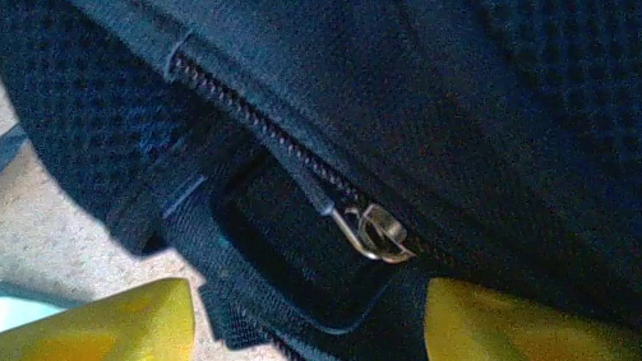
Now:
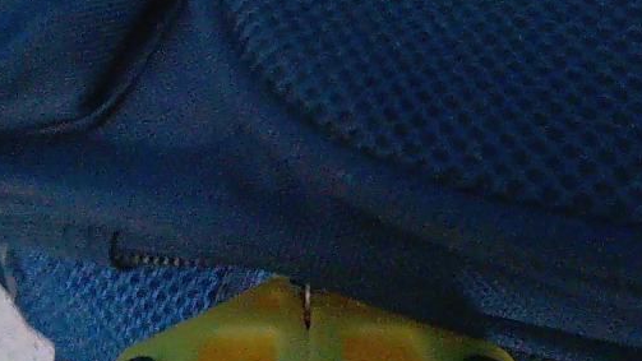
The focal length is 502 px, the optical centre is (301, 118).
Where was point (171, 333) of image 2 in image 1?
on the gripper
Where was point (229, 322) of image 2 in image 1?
on the gripper
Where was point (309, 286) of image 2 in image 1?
on the gripper
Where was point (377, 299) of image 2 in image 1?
on the gripper
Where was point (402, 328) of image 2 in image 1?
on the gripper
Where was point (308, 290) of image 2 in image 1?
on the gripper
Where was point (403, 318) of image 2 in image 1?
on the gripper
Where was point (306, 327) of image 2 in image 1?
on the gripper
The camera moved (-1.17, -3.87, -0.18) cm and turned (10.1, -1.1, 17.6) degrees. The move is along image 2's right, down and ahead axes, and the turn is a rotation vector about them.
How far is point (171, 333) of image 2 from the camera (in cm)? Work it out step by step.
Match in image 1: it moves with the camera, so can't triangulate
Depth ≈ 6.9 cm
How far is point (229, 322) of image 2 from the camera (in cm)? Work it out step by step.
Match in image 1: it moves with the camera, so can't triangulate
Depth ≈ 7.2 cm
